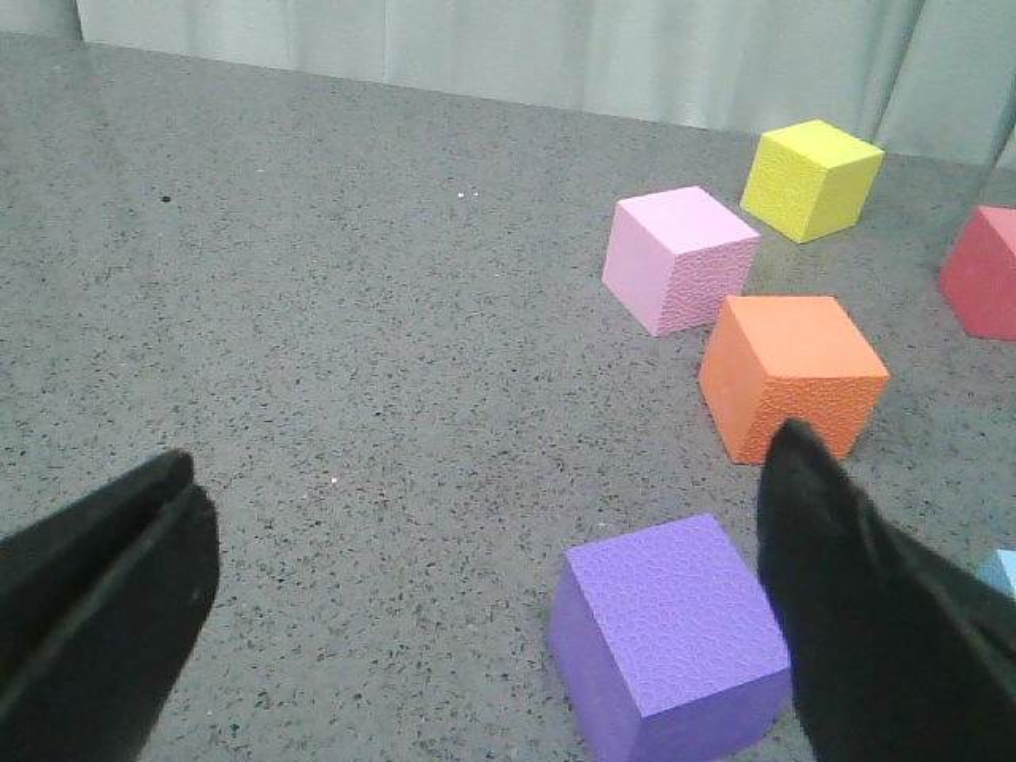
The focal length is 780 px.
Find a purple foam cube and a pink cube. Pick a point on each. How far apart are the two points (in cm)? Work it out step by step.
Purple foam cube: pixel (669, 646), depth ≈ 24.6 cm
Pink cube: pixel (678, 250), depth ≈ 42.8 cm
Offset in the image plane ≈ 15.3 cm
Depth offset = 42.8 − 24.6 = 18.2 cm
Total distance = √(offset in the image plane² + depth offset²) = √(15.3² + 18.2²) = 23.8 cm
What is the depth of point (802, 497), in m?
0.093
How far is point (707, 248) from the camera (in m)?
0.433
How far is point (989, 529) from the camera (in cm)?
37.2
